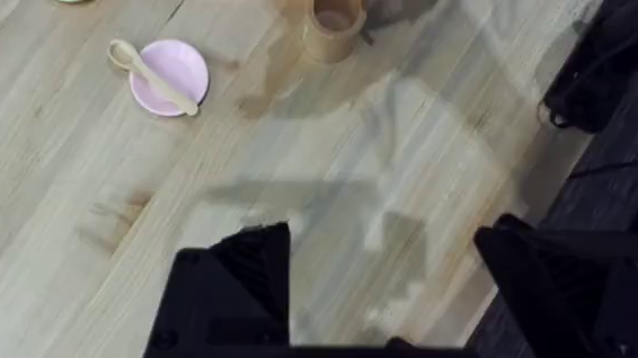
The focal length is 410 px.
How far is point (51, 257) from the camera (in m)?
0.418
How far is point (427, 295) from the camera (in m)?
0.434
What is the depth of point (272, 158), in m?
0.432
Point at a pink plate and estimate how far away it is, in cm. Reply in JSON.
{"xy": [173, 57], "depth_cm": 42.4}
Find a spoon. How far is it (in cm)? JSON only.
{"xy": [125, 56], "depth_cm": 42.1}
